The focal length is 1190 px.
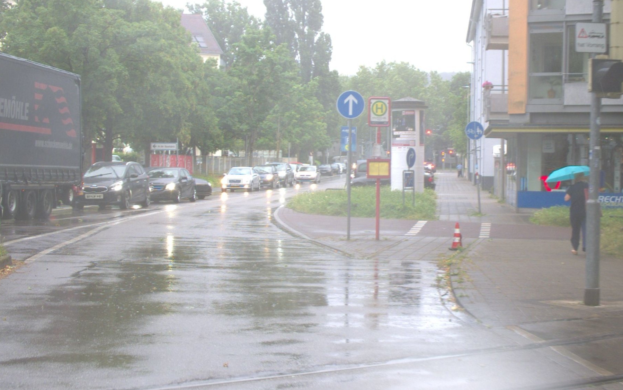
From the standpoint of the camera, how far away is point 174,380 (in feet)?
28.4

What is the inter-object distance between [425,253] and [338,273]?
130 inches

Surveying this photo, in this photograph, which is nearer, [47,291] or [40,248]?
[47,291]

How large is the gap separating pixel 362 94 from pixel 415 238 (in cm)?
363

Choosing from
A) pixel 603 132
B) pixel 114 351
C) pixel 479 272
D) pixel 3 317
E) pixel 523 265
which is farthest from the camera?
pixel 603 132

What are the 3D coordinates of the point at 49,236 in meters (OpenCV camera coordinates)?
(-4.99, 0.78, 22.63)

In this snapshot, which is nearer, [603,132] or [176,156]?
[603,132]

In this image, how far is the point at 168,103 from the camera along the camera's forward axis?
64596 mm

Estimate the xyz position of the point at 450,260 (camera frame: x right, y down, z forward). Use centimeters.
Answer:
(237, 111, 2016)

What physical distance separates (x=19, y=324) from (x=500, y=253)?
43.2 feet

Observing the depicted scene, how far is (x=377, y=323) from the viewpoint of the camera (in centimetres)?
2493

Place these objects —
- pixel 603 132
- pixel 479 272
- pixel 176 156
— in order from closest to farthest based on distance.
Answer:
pixel 479 272 < pixel 603 132 < pixel 176 156

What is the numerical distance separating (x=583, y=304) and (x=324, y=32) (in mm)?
12307

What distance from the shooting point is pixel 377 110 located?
25023 millimetres

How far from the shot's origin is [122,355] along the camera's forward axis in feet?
31.6

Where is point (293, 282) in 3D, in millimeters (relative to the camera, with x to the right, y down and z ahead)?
(-391, 1838, 25110)

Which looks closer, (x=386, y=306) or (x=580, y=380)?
(x=580, y=380)

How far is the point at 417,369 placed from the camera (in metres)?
9.35

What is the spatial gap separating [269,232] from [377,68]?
4100 mm

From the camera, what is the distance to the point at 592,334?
37.7ft

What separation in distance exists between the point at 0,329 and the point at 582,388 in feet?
17.6

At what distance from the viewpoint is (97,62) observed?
49846 mm

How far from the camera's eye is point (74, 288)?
14.7m
